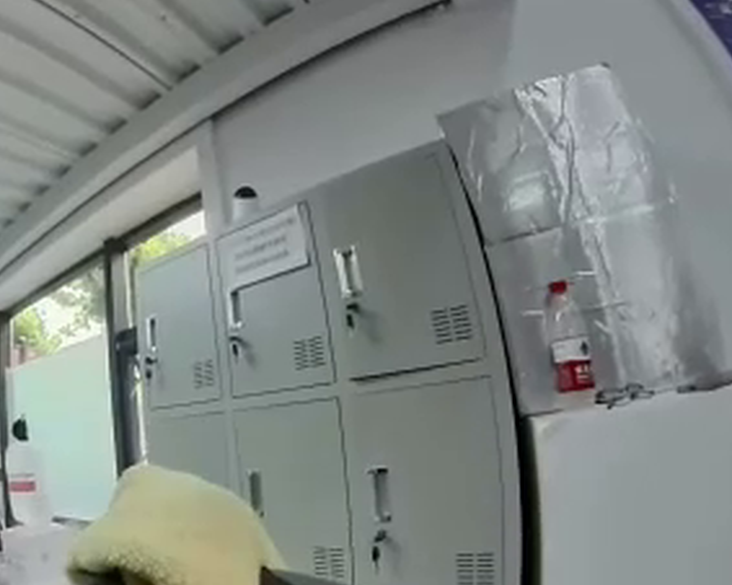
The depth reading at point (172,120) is 1.64 m.
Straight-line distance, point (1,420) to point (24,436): 0.43 m.
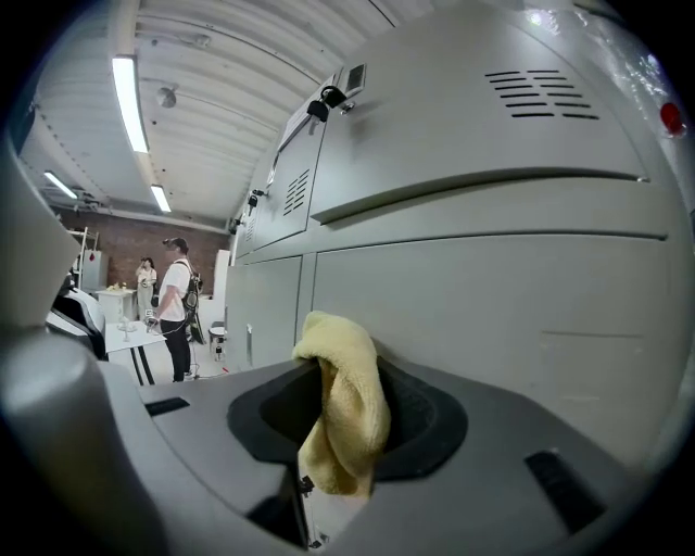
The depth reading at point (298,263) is 0.20 m.
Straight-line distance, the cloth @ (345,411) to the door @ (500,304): 0.10 m.
